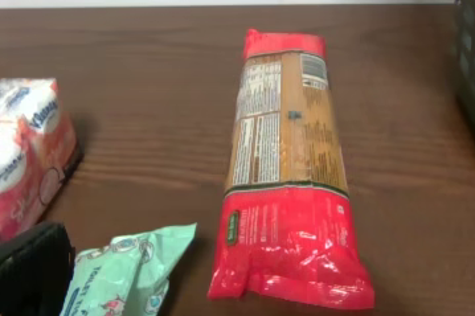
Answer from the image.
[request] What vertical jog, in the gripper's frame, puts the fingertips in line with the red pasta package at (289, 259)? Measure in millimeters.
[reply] 119 mm down
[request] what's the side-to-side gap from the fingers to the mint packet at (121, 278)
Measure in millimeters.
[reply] 79 mm to the left
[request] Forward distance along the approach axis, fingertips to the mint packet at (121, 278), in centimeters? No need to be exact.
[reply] roughly 8 cm
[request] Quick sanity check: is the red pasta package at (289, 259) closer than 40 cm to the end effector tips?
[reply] yes
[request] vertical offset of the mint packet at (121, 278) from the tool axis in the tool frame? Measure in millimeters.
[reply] 105 mm down
